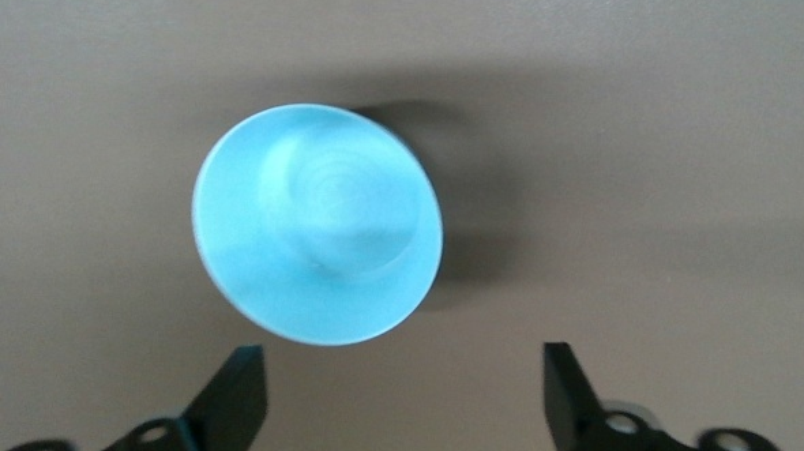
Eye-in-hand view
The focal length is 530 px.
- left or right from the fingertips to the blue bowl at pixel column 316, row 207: left
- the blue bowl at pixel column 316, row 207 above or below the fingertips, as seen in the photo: above
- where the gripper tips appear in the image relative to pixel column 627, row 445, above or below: above
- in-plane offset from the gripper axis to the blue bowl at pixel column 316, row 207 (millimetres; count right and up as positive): -56, 24
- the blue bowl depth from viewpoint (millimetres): 292
